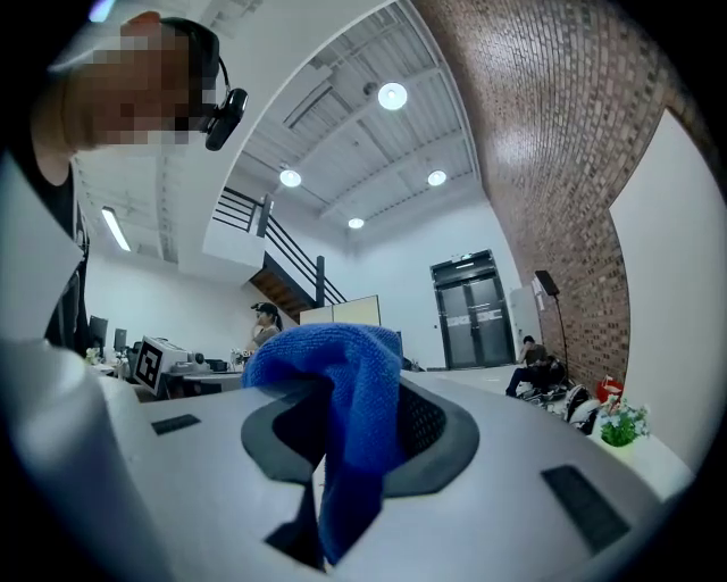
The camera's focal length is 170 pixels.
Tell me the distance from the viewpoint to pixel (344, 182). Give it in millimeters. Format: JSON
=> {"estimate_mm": 5120}
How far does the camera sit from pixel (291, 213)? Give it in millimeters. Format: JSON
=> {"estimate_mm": 5228}
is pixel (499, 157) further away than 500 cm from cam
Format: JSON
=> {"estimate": false}
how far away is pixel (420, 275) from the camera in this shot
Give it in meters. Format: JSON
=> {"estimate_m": 5.421}
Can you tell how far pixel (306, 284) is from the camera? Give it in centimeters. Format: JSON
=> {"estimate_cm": 468.0}
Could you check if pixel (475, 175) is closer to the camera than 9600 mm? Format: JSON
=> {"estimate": true}
